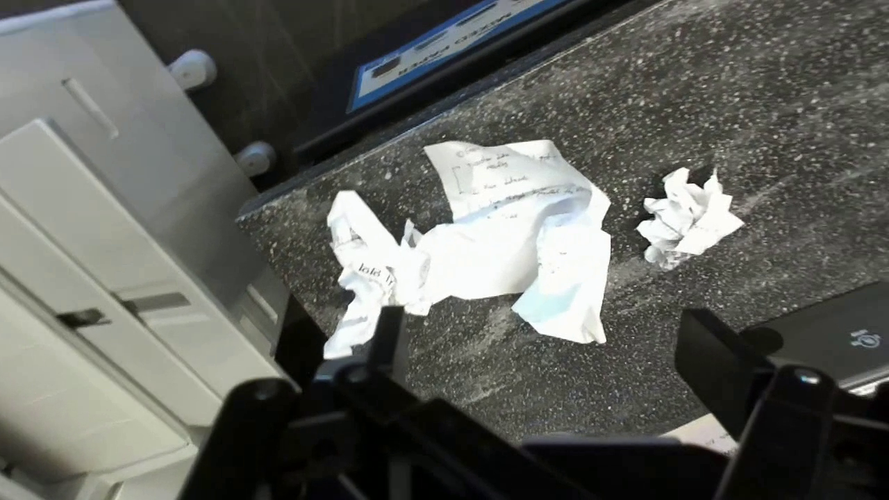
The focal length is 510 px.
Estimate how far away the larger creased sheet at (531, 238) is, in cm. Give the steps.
True size: about 13.5 cm
Endpoints: (426, 233), (609, 243)
Apparent size = sqrt((609 - 426)^2 + (243 - 233)^2) = 183 px
Depth = focal length * true size / apparent size = 510 * 13.5 / 183 = 37.6 cm
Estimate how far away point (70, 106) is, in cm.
76.3
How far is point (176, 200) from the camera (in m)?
0.896
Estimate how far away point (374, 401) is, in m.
0.105
